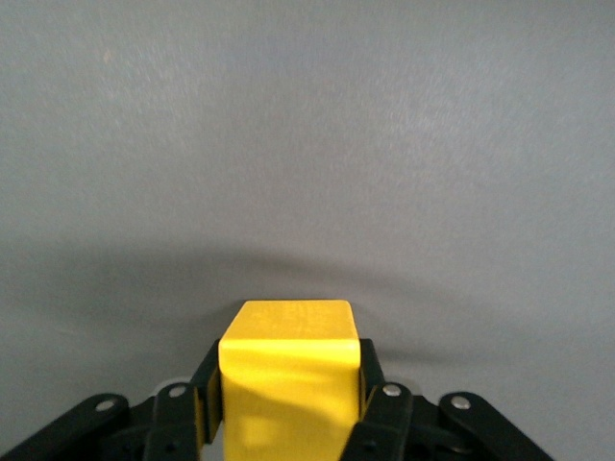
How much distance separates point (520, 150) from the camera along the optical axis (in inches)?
7.11

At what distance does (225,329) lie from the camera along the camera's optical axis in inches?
7.23

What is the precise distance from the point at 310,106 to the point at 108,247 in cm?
11.9

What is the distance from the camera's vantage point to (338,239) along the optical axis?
182 millimetres

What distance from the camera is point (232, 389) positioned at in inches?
5.04

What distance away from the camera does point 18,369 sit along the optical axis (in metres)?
0.183

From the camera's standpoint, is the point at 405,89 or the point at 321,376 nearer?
the point at 321,376

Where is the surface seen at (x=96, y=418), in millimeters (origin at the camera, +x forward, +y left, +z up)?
(102, 59, -52)

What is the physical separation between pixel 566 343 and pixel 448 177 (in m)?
0.106

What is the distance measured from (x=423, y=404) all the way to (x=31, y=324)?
185mm

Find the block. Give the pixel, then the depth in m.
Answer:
(287, 371), 0.130 m

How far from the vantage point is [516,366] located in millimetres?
189

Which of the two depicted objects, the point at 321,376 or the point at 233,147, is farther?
the point at 233,147

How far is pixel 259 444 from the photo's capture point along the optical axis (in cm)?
13.1

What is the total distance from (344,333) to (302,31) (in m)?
0.138

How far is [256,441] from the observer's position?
0.131 metres

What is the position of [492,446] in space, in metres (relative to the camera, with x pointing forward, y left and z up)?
(0.089, -0.044, -0.052)

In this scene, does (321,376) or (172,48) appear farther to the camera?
(172,48)
